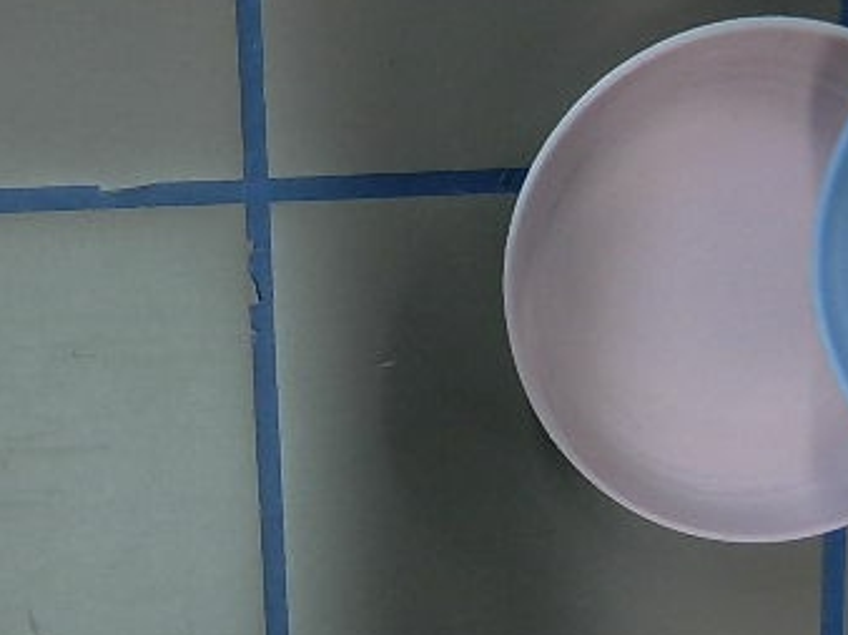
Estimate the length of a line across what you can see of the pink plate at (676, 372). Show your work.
Actual span ≈ 19.7 cm
Opposite edges: (689, 31), (716, 538)
Apparent span = √((716 − 689)² + (538 − 31)²) = 508 px
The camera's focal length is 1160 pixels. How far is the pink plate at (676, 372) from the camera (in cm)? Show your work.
Depth = focal length × actual span / apparent span = 1160 × 19.7 / 508 = 45.0 cm
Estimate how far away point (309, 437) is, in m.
0.487
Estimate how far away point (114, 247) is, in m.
0.474
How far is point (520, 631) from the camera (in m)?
0.499
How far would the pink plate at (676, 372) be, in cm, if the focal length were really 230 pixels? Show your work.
Depth = focal length × actual span / apparent span = 230 × 19.7 / 508 = 8.9 cm
